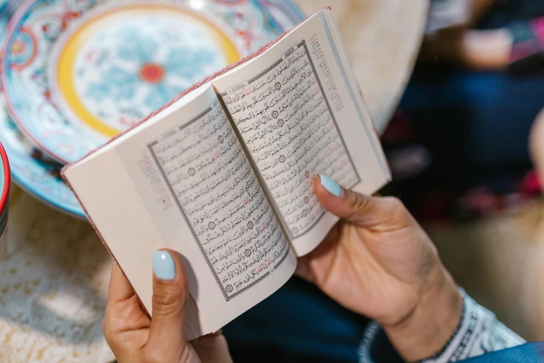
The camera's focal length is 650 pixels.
Prompt: Camera distance of the yellow ring on plate at 100,21?
Response: From where the picture was taken, the yellow ring on plate at 100,21 is about 526 mm away.

Prompt: Let me know the depth of the book page at 201,211.
Response: The estimated depth of the book page at 201,211 from the camera is 397 mm.

Prompt: what depth is the surface at 3,281 at
Response: Relative to the camera, the surface at 3,281 sits at a depth of 447 mm.

Prompt: If you measured from the camera, would the surface at 449,133 or the open book at 235,172 be closer?
Response: Measured from the camera, the closer of the surface at 449,133 and the open book at 235,172 is the open book at 235,172.

